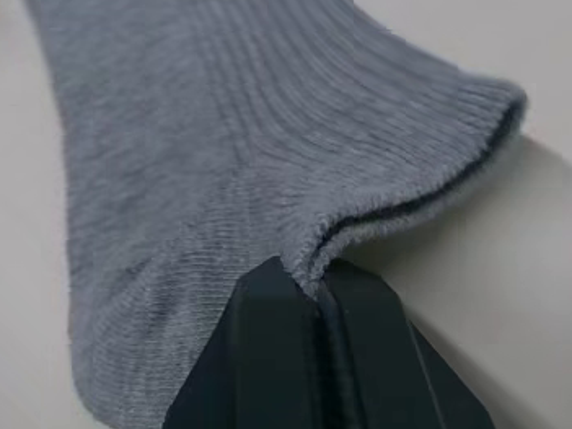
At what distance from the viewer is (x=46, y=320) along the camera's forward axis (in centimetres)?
12.8

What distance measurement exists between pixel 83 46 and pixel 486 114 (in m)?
0.103

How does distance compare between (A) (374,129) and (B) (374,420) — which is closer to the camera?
(B) (374,420)

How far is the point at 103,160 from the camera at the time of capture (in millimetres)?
138

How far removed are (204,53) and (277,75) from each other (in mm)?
21

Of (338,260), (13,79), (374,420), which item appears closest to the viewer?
(374,420)

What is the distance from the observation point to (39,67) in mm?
171

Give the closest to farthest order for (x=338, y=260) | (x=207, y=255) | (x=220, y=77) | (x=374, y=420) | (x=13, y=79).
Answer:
(x=374, y=420) < (x=338, y=260) < (x=207, y=255) < (x=220, y=77) < (x=13, y=79)

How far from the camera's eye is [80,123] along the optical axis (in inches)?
5.80

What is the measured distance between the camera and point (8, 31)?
0.608 feet

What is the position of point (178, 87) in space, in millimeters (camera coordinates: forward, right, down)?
(140, -24, -28)

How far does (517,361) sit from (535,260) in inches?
0.69

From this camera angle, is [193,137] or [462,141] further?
[193,137]

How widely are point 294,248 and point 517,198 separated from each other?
0.045m

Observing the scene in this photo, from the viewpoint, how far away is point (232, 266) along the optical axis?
0.110 meters

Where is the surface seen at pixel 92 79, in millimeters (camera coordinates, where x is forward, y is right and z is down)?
(153, -47, -33)

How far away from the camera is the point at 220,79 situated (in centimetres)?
13.6

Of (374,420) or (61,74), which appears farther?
(61,74)

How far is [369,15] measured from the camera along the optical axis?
133 millimetres

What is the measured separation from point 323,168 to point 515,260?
36 millimetres

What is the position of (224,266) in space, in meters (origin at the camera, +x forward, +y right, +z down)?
(0.111, -0.011, 0.009)

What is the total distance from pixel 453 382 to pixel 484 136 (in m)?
0.052

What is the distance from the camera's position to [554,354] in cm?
10.7
